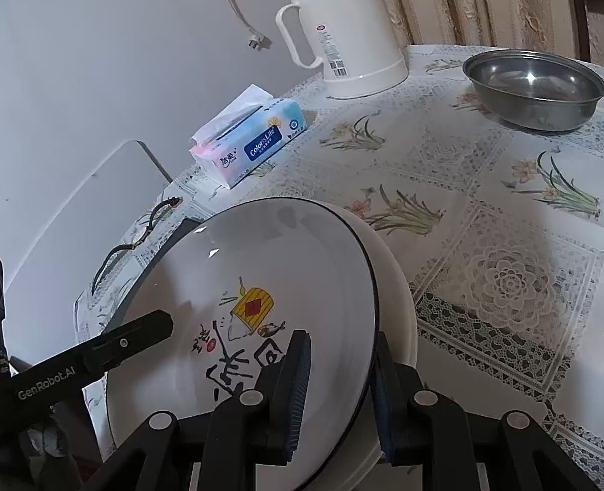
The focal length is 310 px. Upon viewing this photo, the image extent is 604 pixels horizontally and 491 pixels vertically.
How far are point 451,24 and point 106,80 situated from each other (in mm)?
914

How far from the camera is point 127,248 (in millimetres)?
367

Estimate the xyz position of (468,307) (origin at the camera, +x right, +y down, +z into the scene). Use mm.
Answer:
(88, 33, 143)

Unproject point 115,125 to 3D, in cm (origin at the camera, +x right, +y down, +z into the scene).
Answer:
(-53.9, -33.9, 70.7)

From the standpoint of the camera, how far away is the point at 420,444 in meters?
0.059

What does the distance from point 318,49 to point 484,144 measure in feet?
0.841

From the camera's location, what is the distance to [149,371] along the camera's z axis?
172 mm

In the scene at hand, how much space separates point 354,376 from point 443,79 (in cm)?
38.5

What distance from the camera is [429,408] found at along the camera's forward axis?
0.215 ft

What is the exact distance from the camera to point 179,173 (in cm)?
87.6

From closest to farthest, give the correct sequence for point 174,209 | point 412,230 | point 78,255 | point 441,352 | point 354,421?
point 354,421 → point 441,352 → point 412,230 → point 174,209 → point 78,255

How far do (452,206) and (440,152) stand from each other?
72mm

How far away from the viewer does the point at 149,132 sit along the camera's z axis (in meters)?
0.775

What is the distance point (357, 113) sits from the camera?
0.343 m

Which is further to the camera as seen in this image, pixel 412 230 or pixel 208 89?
pixel 208 89

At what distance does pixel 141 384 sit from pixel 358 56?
411mm

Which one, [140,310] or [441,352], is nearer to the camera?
[441,352]

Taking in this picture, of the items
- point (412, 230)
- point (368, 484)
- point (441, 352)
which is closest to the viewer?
point (368, 484)

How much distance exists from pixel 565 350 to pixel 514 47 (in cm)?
68.8

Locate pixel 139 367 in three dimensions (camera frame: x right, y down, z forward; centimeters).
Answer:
(-11.0, 7.8, 17.2)

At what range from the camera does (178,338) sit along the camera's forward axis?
0.189m

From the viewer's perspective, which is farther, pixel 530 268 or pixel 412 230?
pixel 412 230

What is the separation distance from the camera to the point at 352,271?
132 mm
